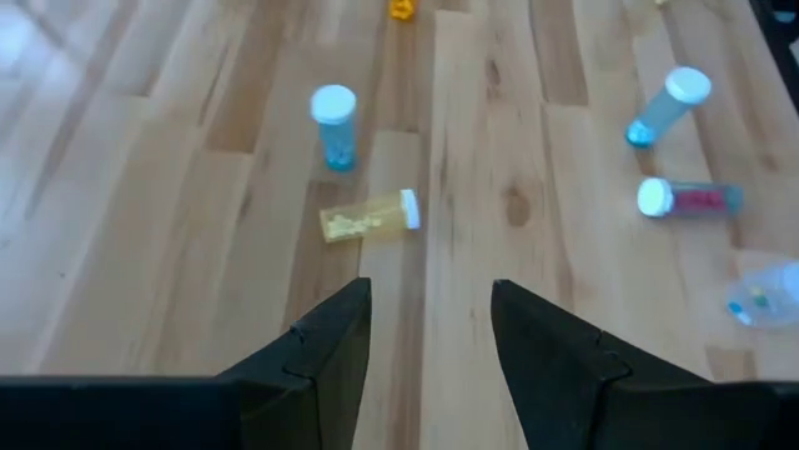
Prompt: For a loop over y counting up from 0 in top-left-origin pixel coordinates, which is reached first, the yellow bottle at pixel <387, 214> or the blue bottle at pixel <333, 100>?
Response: the blue bottle

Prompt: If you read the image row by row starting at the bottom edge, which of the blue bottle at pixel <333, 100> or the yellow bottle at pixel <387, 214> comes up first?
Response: the yellow bottle

